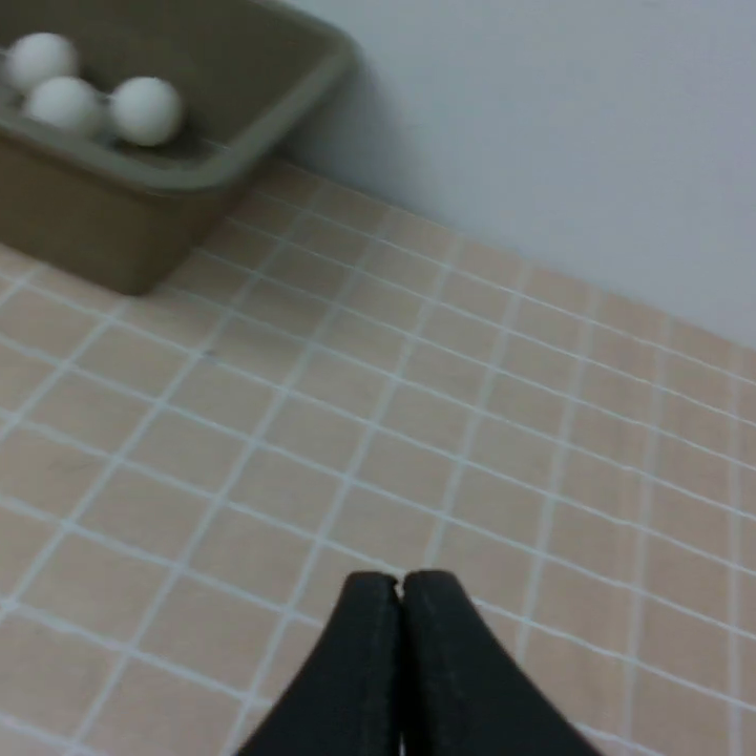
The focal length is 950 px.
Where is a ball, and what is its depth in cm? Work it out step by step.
Pixel: (144, 101)
Edges: (109, 111), (183, 111)
Apparent span = 183 − 109 = 74 px
Actual span ≈ 4.3 cm
Distance = focal length × actual span ÷ apparent span = 950 × 4.3 ÷ 74 = 55.2 cm
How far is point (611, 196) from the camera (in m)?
0.575
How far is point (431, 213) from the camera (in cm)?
62.1
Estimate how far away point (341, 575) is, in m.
0.399
